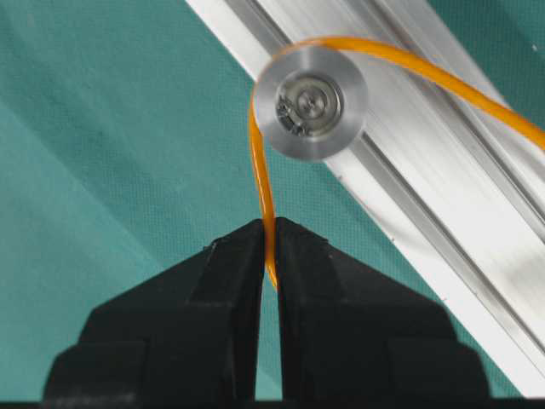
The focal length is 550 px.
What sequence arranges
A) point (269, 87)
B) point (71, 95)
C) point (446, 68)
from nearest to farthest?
point (269, 87), point (446, 68), point (71, 95)

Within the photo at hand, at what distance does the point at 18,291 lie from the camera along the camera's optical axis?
261mm

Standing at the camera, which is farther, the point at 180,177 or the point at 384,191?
the point at 180,177

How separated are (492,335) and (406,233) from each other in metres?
0.049

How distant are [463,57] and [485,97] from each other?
21mm

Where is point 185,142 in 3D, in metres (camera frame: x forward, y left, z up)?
(0.226, 0.034, 0.028)

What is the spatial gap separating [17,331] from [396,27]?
0.724 ft

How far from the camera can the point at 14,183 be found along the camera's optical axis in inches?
9.47

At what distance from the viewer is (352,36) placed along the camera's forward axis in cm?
17.5

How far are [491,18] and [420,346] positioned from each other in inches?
6.13

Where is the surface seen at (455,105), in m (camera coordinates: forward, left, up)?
(0.179, -0.060, 0.035)

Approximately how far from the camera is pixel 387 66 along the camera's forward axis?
6.98 inches

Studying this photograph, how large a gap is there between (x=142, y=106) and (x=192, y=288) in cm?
14.7

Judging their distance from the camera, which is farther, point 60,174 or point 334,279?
point 60,174

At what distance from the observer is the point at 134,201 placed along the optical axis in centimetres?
23.7

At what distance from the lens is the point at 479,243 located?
0.191 m

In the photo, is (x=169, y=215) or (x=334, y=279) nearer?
(x=334, y=279)

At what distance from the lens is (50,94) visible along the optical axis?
225 millimetres

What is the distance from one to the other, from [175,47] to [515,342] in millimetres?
167

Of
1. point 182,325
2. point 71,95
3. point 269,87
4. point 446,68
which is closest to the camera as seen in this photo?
point 182,325

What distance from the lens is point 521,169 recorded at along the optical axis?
0.181 metres

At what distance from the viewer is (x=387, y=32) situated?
174mm

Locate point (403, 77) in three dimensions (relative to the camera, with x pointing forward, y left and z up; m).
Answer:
(0.178, -0.043, 0.044)
